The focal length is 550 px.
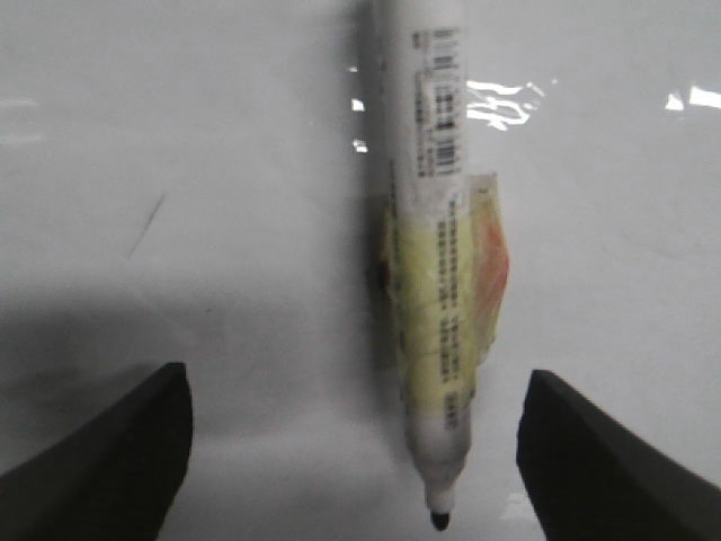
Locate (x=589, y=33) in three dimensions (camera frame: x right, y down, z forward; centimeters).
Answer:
(5.0, -4.7, 12.2)

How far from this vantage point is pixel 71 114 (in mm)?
117

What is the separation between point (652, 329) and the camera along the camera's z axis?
14.8cm

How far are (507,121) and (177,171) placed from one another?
0.075 metres

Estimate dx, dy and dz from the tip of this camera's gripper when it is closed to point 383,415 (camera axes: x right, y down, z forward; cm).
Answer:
(0.6, 1.2, 3.2)

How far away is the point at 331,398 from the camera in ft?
0.477

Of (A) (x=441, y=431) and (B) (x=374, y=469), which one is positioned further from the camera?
(B) (x=374, y=469)

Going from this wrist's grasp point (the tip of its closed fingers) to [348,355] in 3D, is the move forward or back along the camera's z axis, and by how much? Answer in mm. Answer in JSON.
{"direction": "forward", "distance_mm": 25}

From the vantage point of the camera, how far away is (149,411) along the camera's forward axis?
0.295ft

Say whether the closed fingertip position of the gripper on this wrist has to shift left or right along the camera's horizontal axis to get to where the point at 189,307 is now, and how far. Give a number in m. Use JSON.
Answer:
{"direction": "left", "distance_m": 0.041}

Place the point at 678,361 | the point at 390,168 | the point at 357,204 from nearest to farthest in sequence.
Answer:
the point at 390,168, the point at 357,204, the point at 678,361

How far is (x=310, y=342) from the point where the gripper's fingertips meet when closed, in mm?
28

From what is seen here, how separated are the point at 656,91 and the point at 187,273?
0.115 metres

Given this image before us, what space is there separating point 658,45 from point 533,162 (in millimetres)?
36

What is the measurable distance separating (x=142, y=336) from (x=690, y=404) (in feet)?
0.488

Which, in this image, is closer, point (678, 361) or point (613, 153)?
point (613, 153)

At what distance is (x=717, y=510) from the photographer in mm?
69

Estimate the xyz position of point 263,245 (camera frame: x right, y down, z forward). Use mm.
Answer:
(-23, -1, 130)

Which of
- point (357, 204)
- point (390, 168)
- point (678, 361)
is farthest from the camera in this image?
point (678, 361)

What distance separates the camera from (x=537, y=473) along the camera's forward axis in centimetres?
10.6

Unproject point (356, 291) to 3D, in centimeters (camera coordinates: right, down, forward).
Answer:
(-0.1, 1.1, 13.6)

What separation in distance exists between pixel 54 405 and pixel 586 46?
0.492 ft

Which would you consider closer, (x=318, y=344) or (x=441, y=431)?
(x=441, y=431)

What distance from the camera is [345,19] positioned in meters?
0.116

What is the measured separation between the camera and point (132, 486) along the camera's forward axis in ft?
0.276

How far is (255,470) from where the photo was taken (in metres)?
0.150

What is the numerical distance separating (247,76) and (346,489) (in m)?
0.112
